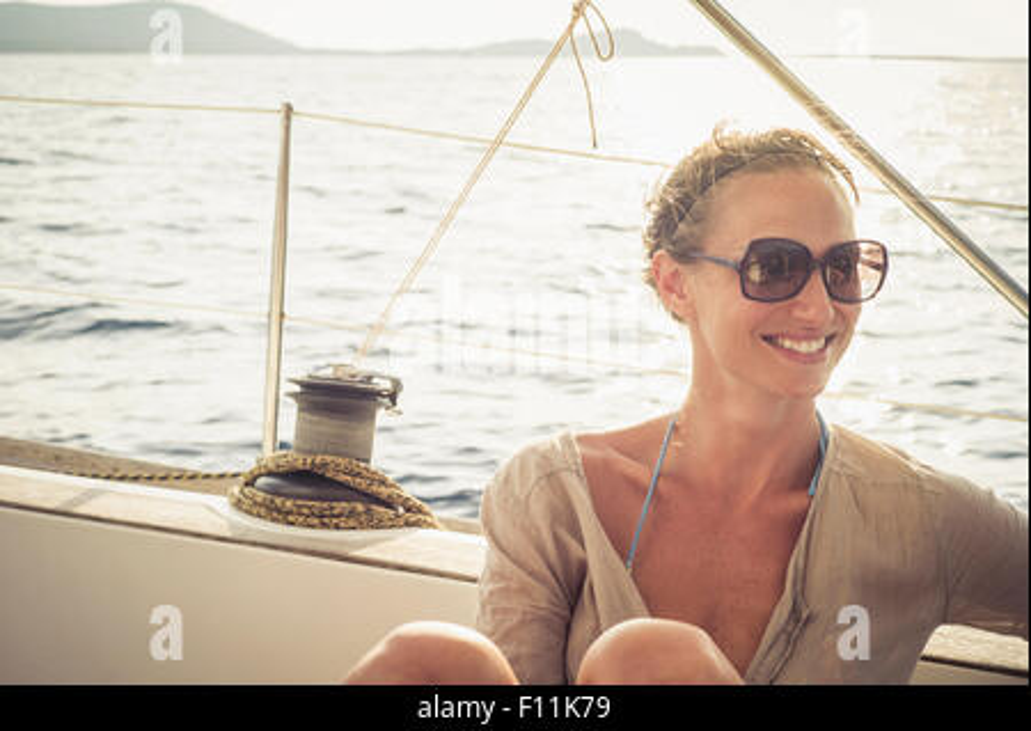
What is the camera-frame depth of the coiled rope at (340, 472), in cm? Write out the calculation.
Edges: (229, 498), (439, 522)
Physical size parallel to the image plane ~ 33.8 cm
Size in pixels = sqrt((439 - 229)**2 + (522 - 498)**2) = 211 px
Focal length ~ 1170 px
Depth = focal length * physical size / size in pixels = 1170 * 33.8 / 211 = 187.4 cm
